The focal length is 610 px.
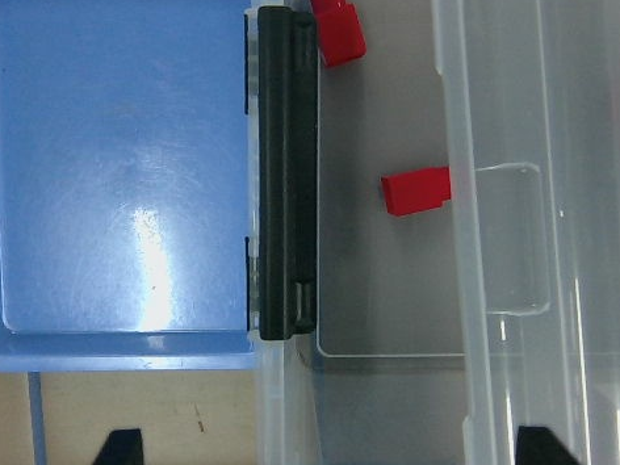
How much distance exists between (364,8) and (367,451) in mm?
369

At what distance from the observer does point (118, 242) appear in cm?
49.6

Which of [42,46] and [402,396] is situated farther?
[402,396]

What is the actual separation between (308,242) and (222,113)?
0.643ft

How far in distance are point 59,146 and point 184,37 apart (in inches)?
5.28

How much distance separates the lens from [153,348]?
49.5cm

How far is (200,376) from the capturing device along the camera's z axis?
514 millimetres

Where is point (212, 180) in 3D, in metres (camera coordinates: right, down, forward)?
(-0.080, -0.043, 0.494)

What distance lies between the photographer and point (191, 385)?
0.515 meters

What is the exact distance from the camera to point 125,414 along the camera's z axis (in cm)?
51.5

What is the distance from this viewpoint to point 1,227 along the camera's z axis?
48.9cm

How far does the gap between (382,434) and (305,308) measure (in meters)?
0.237

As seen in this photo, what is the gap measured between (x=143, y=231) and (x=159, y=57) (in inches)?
5.60

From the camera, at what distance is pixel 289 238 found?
1.083ft

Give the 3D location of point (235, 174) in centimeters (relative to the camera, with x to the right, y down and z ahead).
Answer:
(-6.1, -4.8, 49.5)

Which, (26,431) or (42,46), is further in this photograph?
(26,431)

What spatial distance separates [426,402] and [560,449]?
40.8 centimetres

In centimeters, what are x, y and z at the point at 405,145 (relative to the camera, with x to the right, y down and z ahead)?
(7.8, -7.1, 49.8)

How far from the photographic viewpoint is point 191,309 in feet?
1.663

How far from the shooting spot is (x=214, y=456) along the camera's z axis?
1.721 feet
